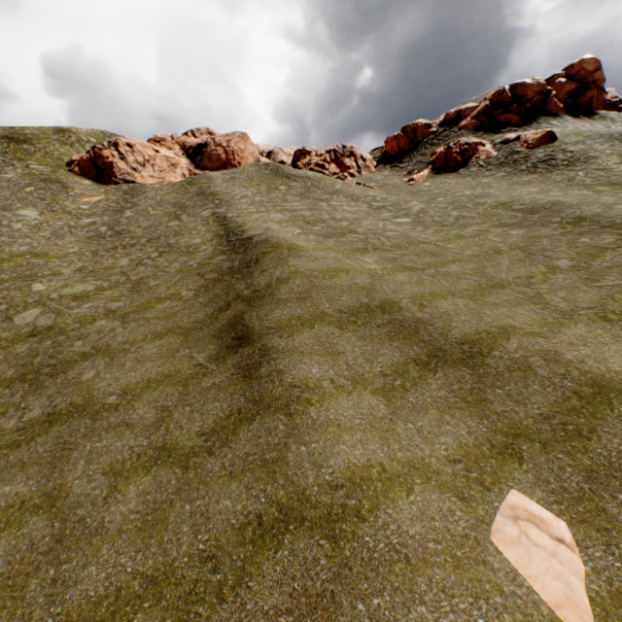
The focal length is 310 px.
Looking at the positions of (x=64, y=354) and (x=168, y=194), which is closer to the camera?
(x=64, y=354)

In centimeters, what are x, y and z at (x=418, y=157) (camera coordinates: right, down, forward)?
(1512, -2155, 4378)

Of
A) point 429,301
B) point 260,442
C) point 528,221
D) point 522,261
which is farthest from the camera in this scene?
point 528,221

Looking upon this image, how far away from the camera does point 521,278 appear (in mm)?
14805

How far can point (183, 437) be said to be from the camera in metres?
9.10

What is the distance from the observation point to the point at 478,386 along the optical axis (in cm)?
952

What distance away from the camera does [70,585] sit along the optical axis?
21.5 ft

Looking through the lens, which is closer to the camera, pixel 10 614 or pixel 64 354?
pixel 10 614

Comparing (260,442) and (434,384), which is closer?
(260,442)

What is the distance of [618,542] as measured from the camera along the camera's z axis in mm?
6094

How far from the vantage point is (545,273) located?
15016mm

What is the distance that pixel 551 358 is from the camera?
9750 mm

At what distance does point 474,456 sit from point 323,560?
447 cm

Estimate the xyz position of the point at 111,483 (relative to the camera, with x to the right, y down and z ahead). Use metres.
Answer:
(-5.34, 4.62, 8.32)

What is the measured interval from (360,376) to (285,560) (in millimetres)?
5444

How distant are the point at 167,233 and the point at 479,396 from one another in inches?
941

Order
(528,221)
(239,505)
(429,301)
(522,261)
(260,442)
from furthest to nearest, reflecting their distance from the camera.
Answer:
(528,221) > (522,261) > (429,301) > (260,442) > (239,505)

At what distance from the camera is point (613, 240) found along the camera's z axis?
16047 millimetres

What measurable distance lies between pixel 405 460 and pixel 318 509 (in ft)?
8.05

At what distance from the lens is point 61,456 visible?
368 inches

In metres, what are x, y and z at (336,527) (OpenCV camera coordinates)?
(0.52, 4.40, 6.33)

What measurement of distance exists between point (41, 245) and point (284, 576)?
2834 centimetres

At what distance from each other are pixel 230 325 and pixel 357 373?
18.9 ft
